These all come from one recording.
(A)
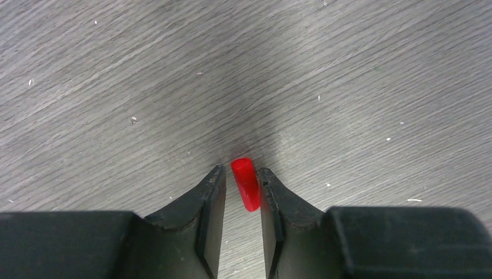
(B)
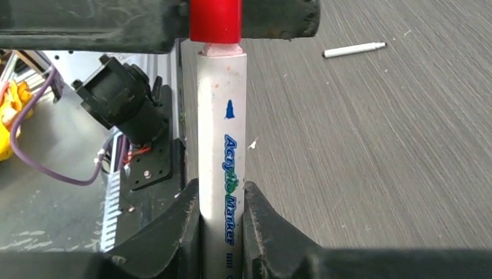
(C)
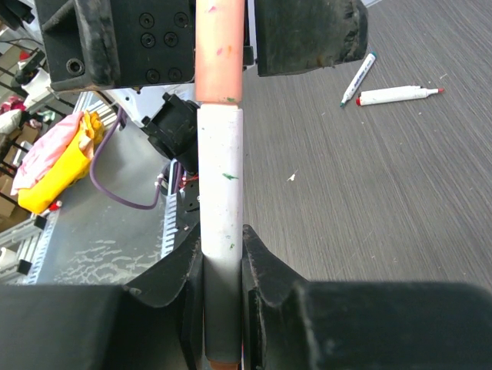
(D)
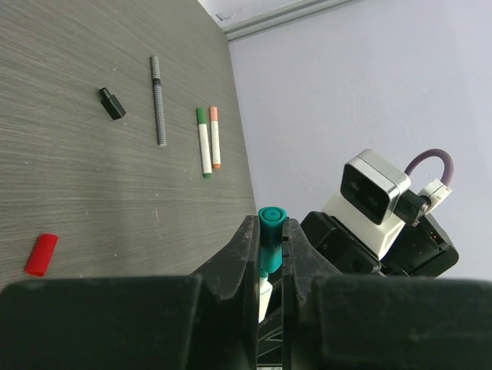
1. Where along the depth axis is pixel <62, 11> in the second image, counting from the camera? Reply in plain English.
It's 9.1 centimeters away.
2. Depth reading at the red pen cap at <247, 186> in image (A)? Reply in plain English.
Depth: 14.5 centimeters.
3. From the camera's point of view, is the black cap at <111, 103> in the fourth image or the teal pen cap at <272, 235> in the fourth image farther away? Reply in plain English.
Farther: the black cap
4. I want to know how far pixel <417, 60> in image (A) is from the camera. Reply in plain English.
It's roughly 13.3 centimeters from the lens.
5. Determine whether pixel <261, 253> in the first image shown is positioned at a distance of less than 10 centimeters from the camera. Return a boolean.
false
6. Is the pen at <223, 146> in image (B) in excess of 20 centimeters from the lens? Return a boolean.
false
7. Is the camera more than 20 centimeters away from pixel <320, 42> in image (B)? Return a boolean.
true
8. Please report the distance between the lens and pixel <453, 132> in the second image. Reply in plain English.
About 40.2 centimeters from the camera.
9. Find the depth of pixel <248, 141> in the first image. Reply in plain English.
Its depth is about 14.5 centimeters.
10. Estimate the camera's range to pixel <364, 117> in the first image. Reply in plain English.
Somewhere near 14.3 centimeters.
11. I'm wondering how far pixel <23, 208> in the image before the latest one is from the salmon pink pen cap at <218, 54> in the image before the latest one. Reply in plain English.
Roughly 302.6 centimeters in a straight line.
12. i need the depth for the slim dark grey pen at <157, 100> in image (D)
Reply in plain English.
45.6 centimeters.
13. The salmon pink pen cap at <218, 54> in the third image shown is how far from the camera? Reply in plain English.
Roughly 8.6 centimeters from the viewpoint.
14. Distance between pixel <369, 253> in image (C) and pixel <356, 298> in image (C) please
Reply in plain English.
I get 38.0 centimeters.
